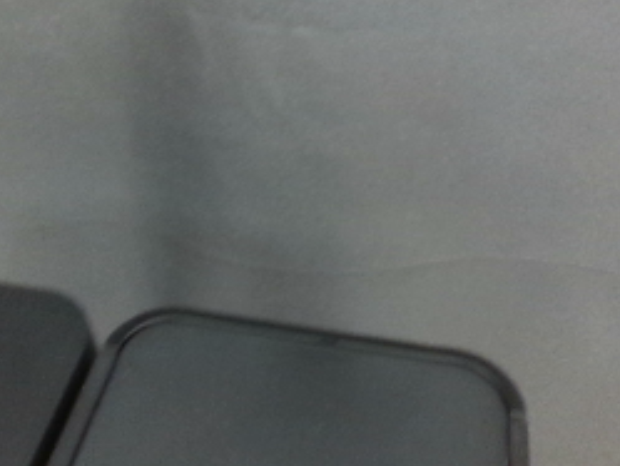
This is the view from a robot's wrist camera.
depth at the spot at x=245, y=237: 0.38 metres
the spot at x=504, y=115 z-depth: 0.34 metres
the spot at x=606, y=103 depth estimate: 0.34 metres
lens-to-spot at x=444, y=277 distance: 0.40 metres
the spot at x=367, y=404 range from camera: 0.21 metres
